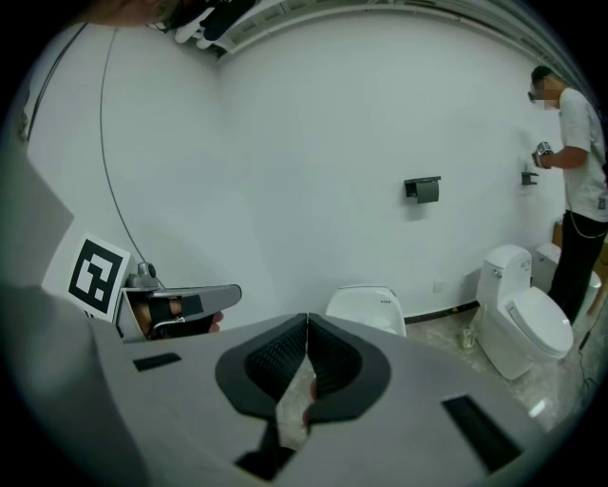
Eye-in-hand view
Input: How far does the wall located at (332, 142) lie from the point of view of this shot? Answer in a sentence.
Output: From where the picture was taken, the wall located at (332, 142) is about 71.1cm away.
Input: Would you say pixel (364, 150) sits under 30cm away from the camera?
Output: Nope
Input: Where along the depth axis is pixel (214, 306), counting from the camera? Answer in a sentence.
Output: In this image, the depth of pixel (214, 306) is roughly 13.4cm.
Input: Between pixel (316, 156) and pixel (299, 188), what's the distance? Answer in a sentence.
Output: The direct distance between pixel (316, 156) and pixel (299, 188) works out to 21.8cm.
